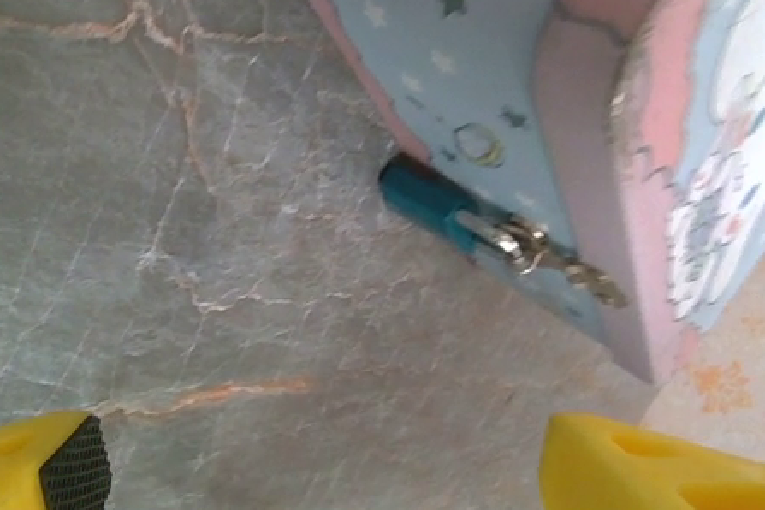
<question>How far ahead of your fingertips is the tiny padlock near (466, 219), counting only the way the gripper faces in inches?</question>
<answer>3.4 inches</answer>
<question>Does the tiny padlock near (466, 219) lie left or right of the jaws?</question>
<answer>right</answer>
